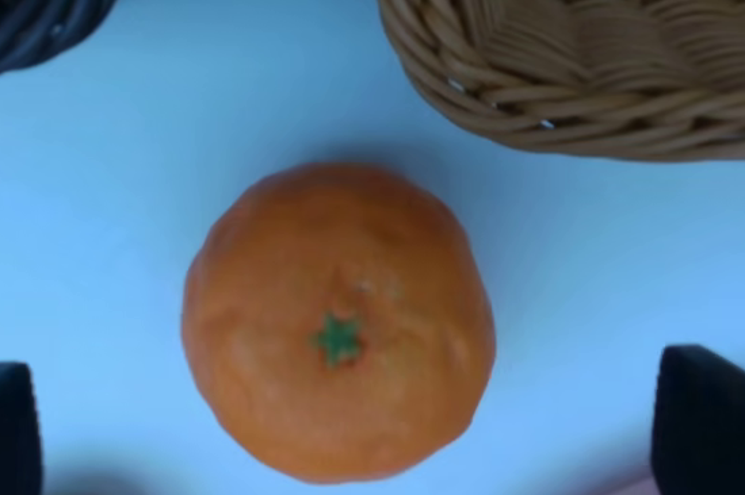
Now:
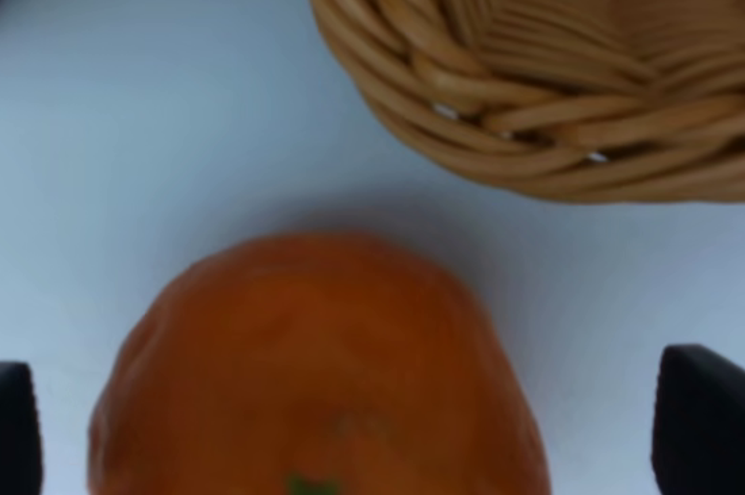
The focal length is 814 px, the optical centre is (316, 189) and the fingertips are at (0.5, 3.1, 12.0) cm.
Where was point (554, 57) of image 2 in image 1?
[530, 59]
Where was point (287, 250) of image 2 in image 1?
[336, 172]
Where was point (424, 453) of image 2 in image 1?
[413, 306]
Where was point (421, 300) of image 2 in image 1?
[425, 214]
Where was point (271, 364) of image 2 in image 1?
[318, 240]
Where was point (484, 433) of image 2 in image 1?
[454, 301]
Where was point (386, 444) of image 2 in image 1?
[389, 297]
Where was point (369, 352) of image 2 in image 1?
[386, 241]
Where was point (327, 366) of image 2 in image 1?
[356, 246]
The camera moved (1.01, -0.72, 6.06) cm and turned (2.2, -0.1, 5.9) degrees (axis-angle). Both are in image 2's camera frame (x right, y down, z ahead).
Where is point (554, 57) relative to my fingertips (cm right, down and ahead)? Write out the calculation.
Same point in image 1: (530, 59)
Lens distortion: small
With the camera's turn undone = (530, 59) rotated by (-2.2, 0.1, -5.9) degrees = (517, 70)
Parallax in x = 517 - 554 = -37 px
Pixels from centre = 517 - 316 = 201 px
Depth = (focal length * move right - pixels from centre * move ahead) / parallax = (814 * 1.01 - 201 * 6.06) / (-37) = (822.14 - 1218.06) / (-37) = -395.92 / (-37) = 10.7 cm
Right of the camera = (x - centre x) * depth / focal length = (554 - 316) * 10.7 / 814 = 3.1 cm
Down from the camera = (y - centre y) * depth / focal length = (57 - 189) * 10.7 / 814 = -1.7 cm
From the fingertips = (right, down, depth) - fingertips = (3.1, -1.7, 10.7) - (0.5, 3.1, 12.0) = (2.6, -4.8, -1.3) cm
Would the fingertips close on that exact spot? no
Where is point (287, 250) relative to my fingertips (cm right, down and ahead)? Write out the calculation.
Same point in image 1: (336, 172)
Lens distortion: small
With the camera's turn undone = (336, 172) rotated by (-2.2, 0.1, -5.9) degrees = (337, 201)
Parallax in x = 337 - 287 = 50 px
Pixels from centre = 337 - 316 = 21 px
Depth = (focal length * move right - pixels from centre * move ahead) / parallax = (814 * 1.01 - 21 * 6.06) / 50 = (822.14 - 127.26) / 50 = 694.88 / 50 = 13.9 cm
Right of the camera = (x - centre x) * depth / focal length = (287 - 316) * 13.9 / 814 = -0.5 cm
Down from the camera = (y - centre y) * depth / focal length = (250 - 189) * 13.9 / 814 = 1.0 cm
From the fingertips = (right, down, depth) - fingertips = (-0.5, 1.0, 13.9) - (0.5, 3.1, 12.0) = (-1.0, -2.1, 1.9) cm
Would the fingertips close on that exact spot? no
